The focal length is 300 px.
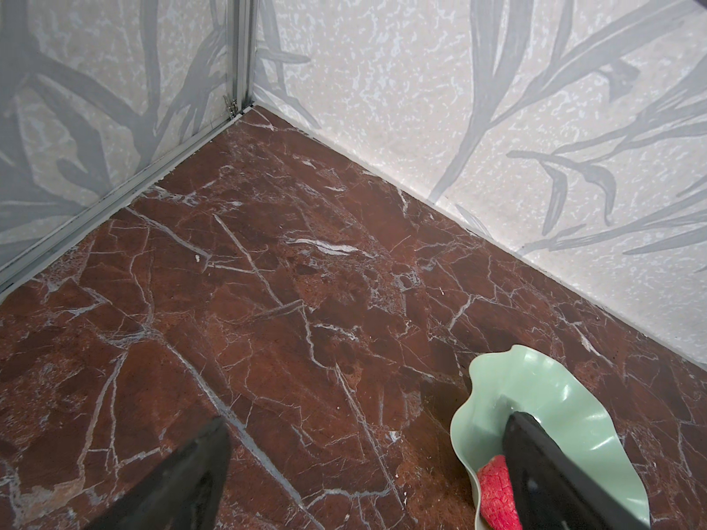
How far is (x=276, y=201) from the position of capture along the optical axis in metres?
0.421

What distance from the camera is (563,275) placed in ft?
1.900

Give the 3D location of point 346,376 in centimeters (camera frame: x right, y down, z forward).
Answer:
(-0.7, 11.4, 32.8)

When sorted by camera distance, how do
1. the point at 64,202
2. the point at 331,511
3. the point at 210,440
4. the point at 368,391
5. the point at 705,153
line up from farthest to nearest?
the point at 705,153, the point at 64,202, the point at 368,391, the point at 331,511, the point at 210,440

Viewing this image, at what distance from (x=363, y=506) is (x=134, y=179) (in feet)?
1.530

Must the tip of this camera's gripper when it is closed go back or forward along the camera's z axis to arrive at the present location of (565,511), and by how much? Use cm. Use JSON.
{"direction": "back", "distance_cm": 3.1}

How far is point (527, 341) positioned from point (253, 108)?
0.563 m

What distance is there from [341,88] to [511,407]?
504 millimetres

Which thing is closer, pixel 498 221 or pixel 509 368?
pixel 509 368

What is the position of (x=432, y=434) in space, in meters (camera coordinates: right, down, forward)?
(0.088, 0.175, 0.326)

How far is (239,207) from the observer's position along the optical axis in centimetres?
39.5

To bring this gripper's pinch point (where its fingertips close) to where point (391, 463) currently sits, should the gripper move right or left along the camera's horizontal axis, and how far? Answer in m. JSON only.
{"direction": "right", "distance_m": 0.035}

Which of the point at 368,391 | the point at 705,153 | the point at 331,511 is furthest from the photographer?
the point at 705,153

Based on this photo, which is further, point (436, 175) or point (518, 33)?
point (436, 175)

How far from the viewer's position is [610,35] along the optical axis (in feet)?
1.120

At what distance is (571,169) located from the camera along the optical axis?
0.452 metres

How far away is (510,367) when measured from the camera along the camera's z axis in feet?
1.128

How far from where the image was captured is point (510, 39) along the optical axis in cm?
37.6

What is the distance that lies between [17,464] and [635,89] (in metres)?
0.706

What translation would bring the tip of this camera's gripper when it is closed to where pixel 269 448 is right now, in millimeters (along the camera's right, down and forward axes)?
(-79, 105, 178)

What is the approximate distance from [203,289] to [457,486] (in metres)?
0.331

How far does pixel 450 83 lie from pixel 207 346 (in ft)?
1.487

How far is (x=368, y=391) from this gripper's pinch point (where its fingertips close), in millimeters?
247

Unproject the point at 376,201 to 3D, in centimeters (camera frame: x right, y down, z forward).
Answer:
(3.9, -9.8, 49.0)

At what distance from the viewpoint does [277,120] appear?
1.675 feet

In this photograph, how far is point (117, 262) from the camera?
1.021 feet

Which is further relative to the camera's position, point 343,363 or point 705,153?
point 705,153
